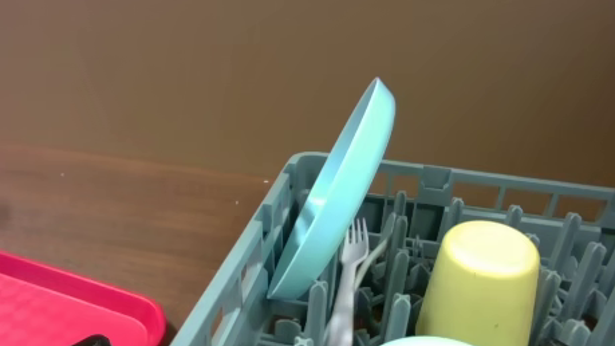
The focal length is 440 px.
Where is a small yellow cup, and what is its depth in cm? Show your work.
Position in the image: (480, 295)
Edges: (432, 272), (534, 304)
Apparent span = sqrt((534 - 432)^2 + (304 - 272)^2) = 107 px
Actual span: about 6.1 cm
Distance from the camera = focal length * actual span / apparent span = 440 * 6.1 / 107 = 25.1 cm
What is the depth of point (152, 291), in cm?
39.8
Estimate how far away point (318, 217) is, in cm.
25.3
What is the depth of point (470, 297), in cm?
25.1
